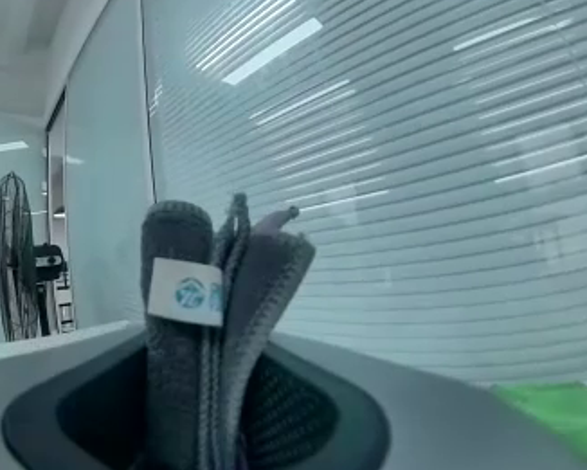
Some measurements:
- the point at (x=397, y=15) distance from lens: 350 mm
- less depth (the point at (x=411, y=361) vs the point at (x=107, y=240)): the point at (x=411, y=361)
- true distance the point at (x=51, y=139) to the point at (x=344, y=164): 2373 mm
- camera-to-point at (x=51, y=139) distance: 1521 mm
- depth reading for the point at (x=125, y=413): 67 mm
